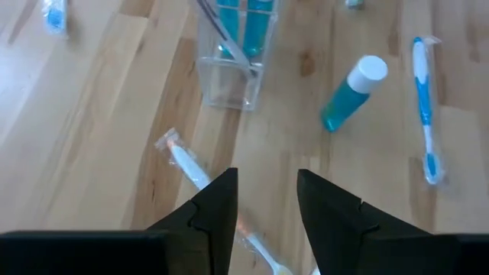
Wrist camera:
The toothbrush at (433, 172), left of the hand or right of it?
Right.
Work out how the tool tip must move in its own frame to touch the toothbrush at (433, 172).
17.7 cm to the right; 5.9 cm down; 12.4 cm forward.
